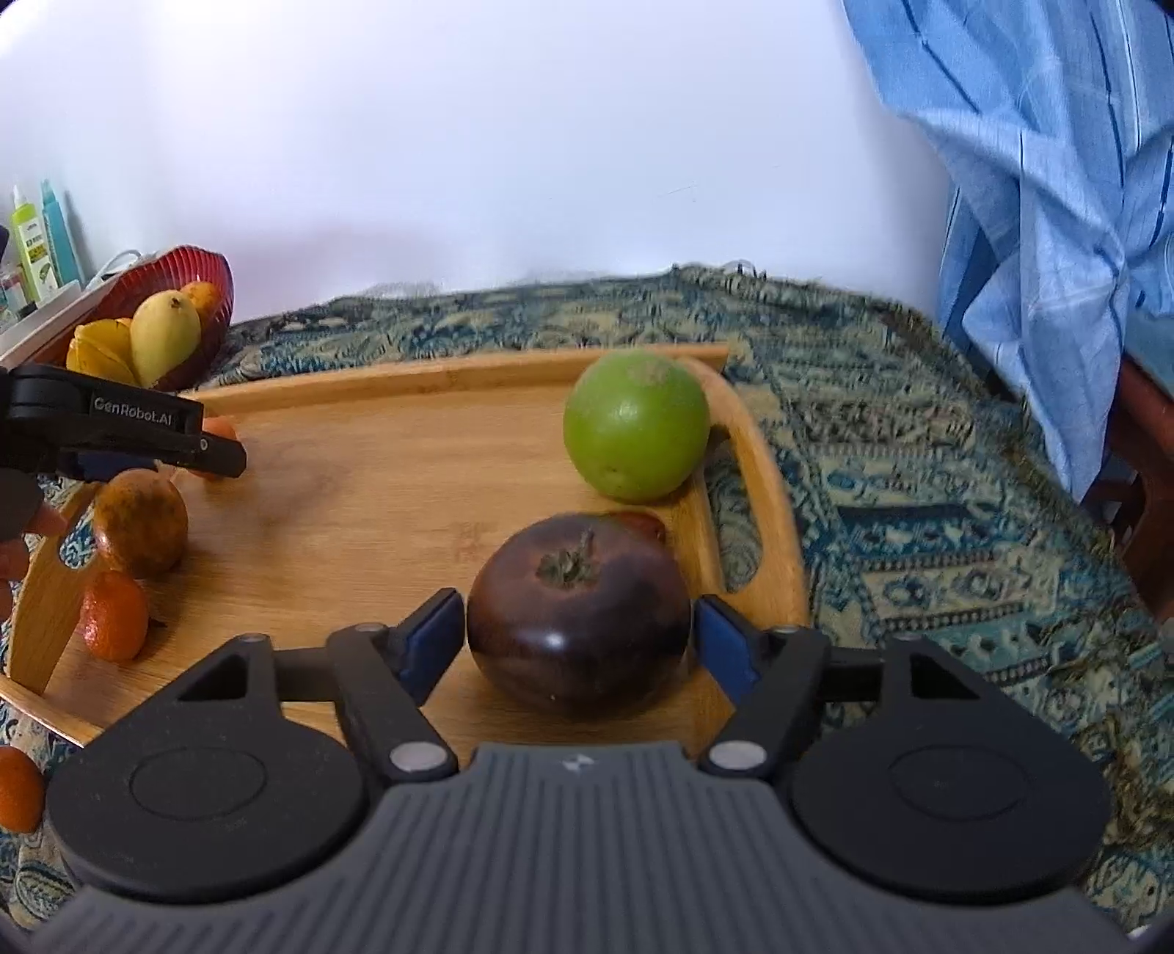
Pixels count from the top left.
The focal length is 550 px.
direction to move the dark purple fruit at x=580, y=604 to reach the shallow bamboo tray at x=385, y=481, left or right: left
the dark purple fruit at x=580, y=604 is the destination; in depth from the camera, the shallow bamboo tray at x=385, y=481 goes closer
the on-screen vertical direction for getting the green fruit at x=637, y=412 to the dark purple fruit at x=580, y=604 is down
